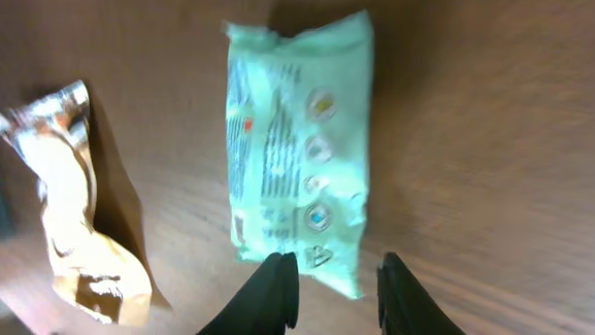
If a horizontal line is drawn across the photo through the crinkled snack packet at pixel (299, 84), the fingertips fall below it.
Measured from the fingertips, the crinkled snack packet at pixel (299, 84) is 7.2 cm away.
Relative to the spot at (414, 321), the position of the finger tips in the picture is higher.
